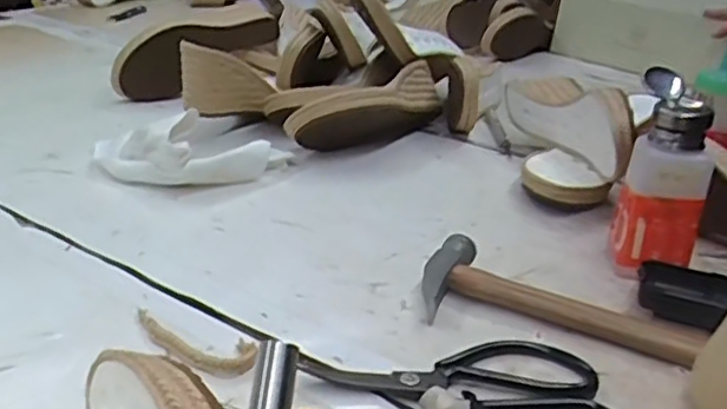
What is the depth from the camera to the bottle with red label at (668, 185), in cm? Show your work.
Opposite edges: (676, 73), (632, 276)
Real span across the line of sight ≈ 16.1 cm
Span in pixels = √((676 − 632)² + (276 − 73)²) = 208 px
Focal length ≈ 700 px
Distance from the camera = focal length × real span / span in pixels = 700 × 16.1 / 208 = 54.2 cm
